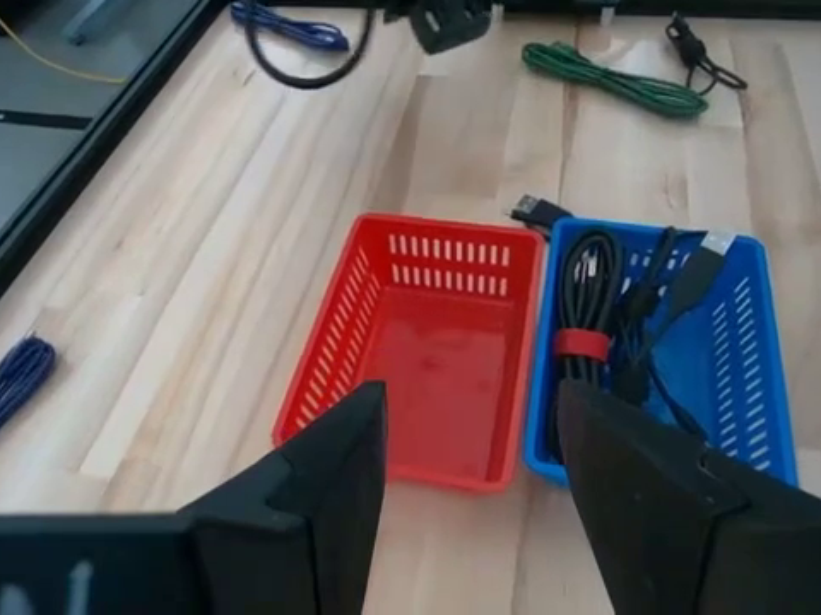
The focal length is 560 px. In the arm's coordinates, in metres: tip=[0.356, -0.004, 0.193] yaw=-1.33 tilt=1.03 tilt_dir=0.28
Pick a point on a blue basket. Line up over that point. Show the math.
Blue basket: at (746, 366)
Spot straight below the gripper: (477, 613)
Offset right in the picture: about 0.145 m
Offset up in the picture: about 0.103 m
Picture right, in the arm's axes = (cos(yaw), sin(yaw)) = (cos(-1.33), sin(-1.33)) = (0.238, -0.971)
Picture up, in the arm's axes = (-sin(yaw), cos(yaw)) = (0.971, 0.238)
Move = offset right * picture right + offset up * picture up = 0.145 * (0.238, -0.971) + 0.103 * (0.971, 0.238) = (0.135, -0.116) m
Target = tip + move = (0.356, -0.004) + (0.135, -0.116) = (0.491, -0.120) m
Length of the move = sqrt(0.135^2 + (-0.116)^2) = 0.178 m
Lined up before moving (within 0.02 m)? 0.178 >= 0.02, so no
